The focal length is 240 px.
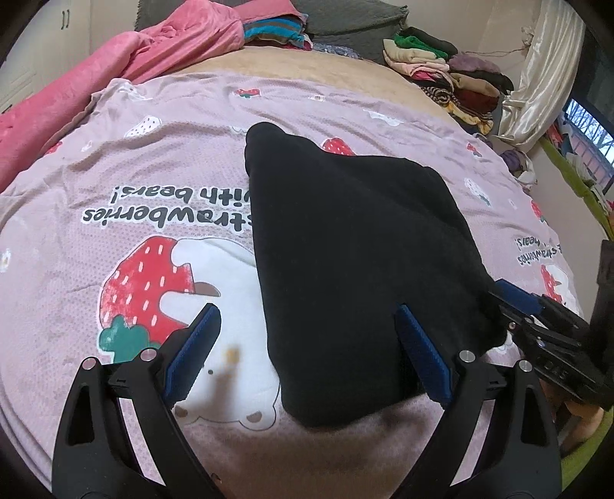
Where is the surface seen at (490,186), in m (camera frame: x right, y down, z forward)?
(0.412, -0.130, 0.399)

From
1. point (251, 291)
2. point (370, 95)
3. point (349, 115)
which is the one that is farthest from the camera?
point (370, 95)

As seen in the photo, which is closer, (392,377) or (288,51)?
(392,377)

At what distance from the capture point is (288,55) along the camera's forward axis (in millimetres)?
896

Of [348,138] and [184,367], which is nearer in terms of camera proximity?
[184,367]

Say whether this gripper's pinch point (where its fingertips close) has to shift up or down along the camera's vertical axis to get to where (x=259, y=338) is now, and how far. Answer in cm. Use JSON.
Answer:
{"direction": "down", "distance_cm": 3.1}

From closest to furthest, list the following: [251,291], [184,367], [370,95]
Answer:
[184,367] → [251,291] → [370,95]

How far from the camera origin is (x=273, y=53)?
2.968 feet

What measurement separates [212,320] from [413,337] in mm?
92

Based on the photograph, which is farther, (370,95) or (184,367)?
(370,95)

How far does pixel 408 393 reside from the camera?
0.343ft

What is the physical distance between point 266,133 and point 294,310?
17.1 cm

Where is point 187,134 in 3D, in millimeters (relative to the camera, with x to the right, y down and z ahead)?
(-157, -146, 261)

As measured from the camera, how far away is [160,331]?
0.14m

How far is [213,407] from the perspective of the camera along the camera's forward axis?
0.12 m

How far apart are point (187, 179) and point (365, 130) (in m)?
0.31

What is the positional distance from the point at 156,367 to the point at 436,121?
0.74 m

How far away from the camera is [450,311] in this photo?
0.438ft

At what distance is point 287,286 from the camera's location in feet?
0.41

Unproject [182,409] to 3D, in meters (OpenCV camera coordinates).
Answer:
(-0.079, 0.105, 0.107)

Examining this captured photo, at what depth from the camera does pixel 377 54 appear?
1.37 m

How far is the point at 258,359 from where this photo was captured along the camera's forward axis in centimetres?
14.4

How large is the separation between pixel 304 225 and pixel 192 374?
102 millimetres

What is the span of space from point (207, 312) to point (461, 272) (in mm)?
170

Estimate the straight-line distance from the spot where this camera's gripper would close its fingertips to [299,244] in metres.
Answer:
0.04

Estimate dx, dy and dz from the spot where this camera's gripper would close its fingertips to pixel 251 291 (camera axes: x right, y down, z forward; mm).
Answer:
(-41, 1, 43)

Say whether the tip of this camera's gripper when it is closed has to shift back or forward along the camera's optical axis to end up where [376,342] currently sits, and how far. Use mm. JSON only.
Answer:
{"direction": "back", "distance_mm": 22}
